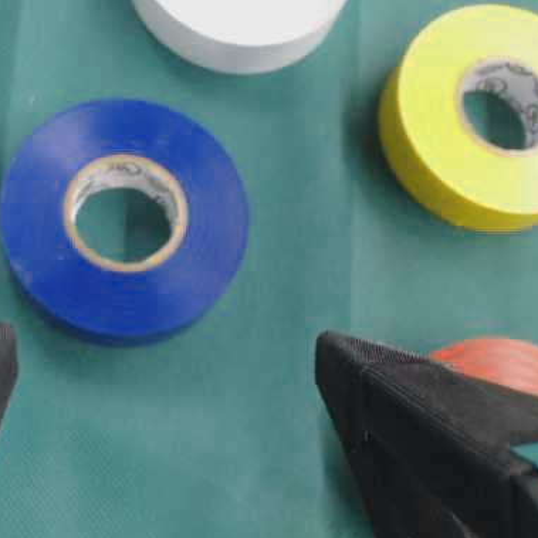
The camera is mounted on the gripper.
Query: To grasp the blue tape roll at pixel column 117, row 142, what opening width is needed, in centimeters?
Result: 7.4 cm
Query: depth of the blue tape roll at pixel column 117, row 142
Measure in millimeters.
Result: 273 mm
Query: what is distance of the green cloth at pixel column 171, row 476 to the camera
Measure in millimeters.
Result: 267 mm
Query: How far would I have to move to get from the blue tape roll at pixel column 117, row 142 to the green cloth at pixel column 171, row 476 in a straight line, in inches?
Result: 4.0 in
